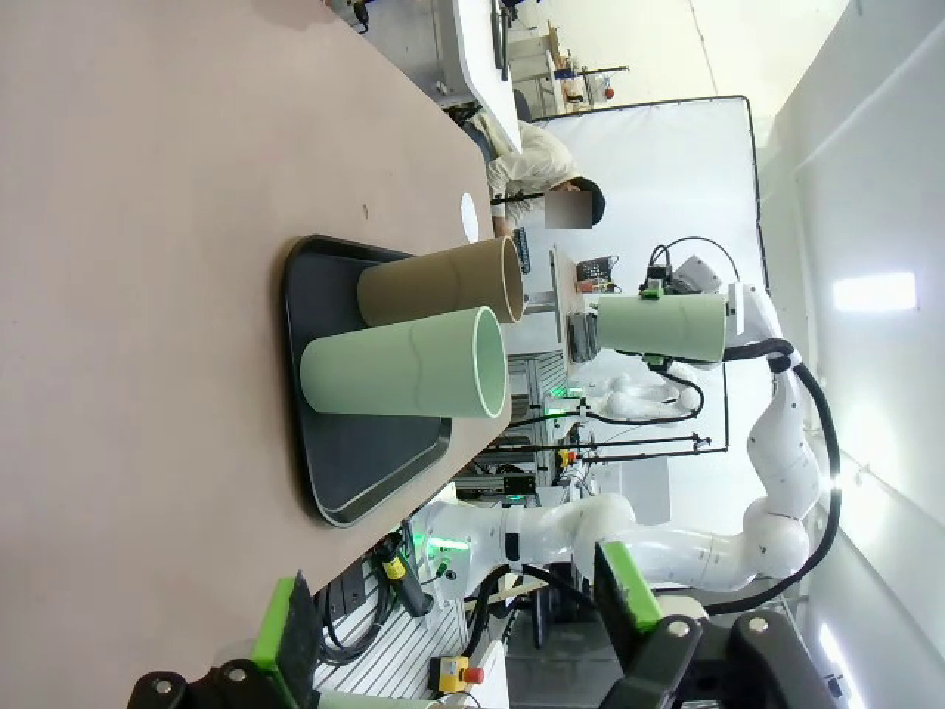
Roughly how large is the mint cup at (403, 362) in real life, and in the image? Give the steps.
True size ≈ 17.4 cm
Edges: (300, 362), (505, 362)
Size in pixels = 505 − 300 = 205 px
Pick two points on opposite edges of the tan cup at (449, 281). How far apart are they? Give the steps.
True size ≈ 16.8 cm
Edges: (357, 284), (520, 280)
Size in pixels = √((520 − 357)² + (284 − 280)²) = 163 px
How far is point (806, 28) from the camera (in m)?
3.584
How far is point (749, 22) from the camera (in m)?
3.764
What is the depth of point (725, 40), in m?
3.861
